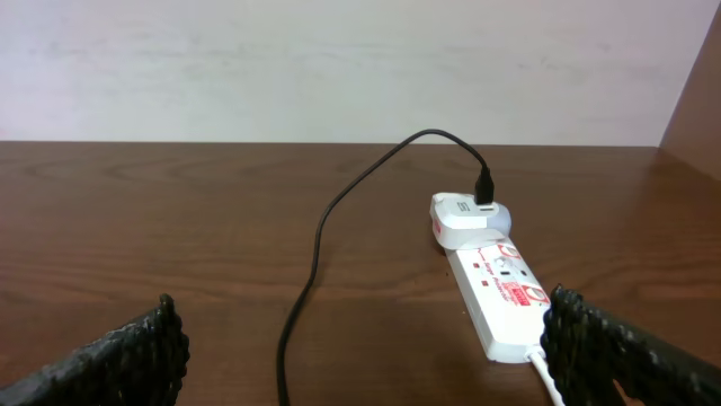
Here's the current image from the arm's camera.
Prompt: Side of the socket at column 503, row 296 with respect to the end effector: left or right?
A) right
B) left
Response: A)

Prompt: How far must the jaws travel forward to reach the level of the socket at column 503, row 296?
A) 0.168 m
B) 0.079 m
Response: A)

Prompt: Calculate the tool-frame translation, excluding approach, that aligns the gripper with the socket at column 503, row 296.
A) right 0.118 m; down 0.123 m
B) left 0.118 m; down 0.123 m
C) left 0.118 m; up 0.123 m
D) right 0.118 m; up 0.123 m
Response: A)

